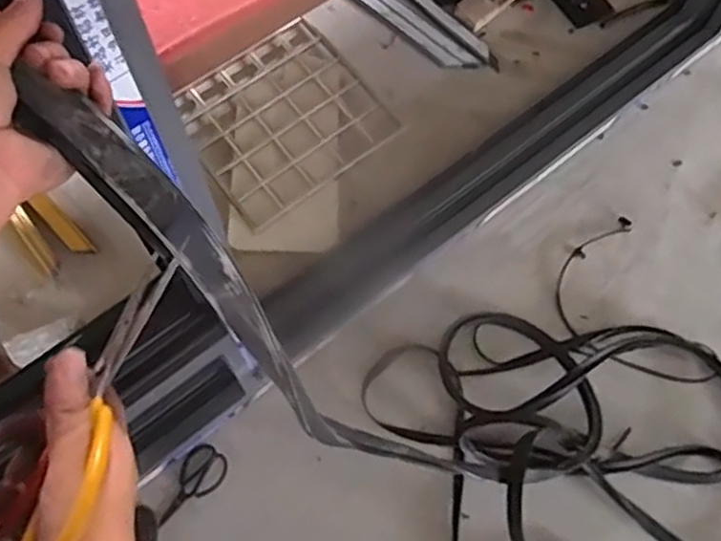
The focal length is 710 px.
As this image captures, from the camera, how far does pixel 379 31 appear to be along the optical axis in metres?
1.706

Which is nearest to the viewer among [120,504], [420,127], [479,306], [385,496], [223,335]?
[120,504]

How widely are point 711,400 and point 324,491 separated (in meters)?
0.794

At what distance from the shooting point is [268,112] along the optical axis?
1.598m

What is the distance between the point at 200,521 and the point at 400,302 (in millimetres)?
562

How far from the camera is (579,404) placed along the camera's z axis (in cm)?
141.8

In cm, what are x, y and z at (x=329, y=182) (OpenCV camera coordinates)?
(-7.0, -20.1, 159.0)

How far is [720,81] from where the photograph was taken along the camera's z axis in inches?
68.83

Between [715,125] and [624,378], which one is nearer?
[624,378]

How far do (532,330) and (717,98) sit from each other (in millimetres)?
758

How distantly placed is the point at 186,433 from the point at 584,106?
1103mm

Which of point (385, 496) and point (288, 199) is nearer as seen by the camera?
point (385, 496)

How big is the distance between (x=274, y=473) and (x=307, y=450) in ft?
0.246

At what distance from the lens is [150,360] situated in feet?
3.502

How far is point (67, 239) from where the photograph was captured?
146.4 cm

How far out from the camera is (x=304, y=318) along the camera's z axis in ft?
4.828

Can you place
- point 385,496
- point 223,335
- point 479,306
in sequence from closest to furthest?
point 223,335 → point 385,496 → point 479,306

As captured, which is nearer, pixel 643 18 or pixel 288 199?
pixel 288 199

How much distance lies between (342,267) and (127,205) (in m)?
1.117

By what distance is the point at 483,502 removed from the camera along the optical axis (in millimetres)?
1381

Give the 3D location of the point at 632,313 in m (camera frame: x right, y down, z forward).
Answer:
(0.564, 0.083, 1.543)

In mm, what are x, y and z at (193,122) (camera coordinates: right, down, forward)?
(-387, -341, 1595)

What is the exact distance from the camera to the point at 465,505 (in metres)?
1.374
